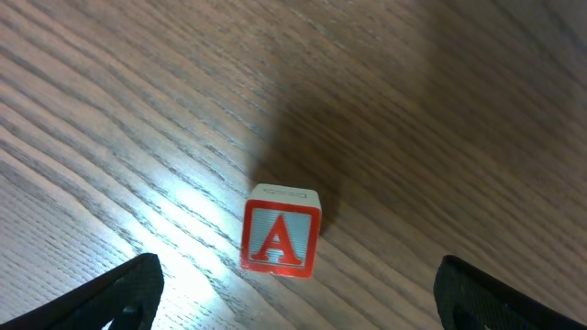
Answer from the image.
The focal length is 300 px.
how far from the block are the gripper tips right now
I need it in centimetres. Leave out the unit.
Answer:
2.7
